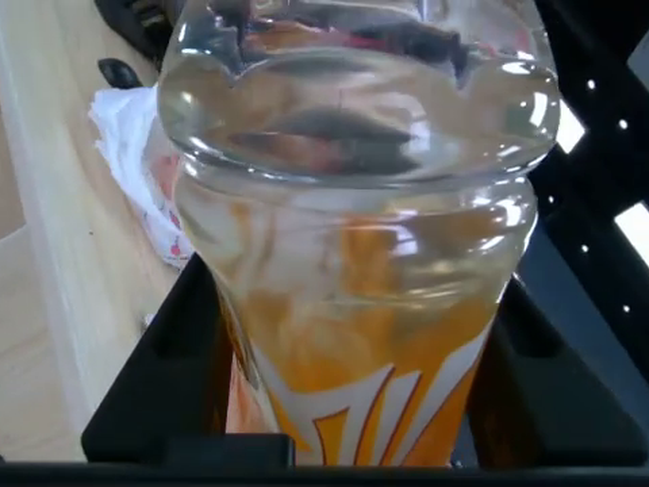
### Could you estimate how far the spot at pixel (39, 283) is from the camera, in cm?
32.9

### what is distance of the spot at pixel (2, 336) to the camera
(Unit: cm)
32.8

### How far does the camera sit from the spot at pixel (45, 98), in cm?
43.1

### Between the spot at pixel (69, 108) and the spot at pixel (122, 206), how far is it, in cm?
12.2

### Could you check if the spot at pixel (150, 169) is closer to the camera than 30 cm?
No

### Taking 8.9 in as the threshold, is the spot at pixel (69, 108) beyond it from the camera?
Yes

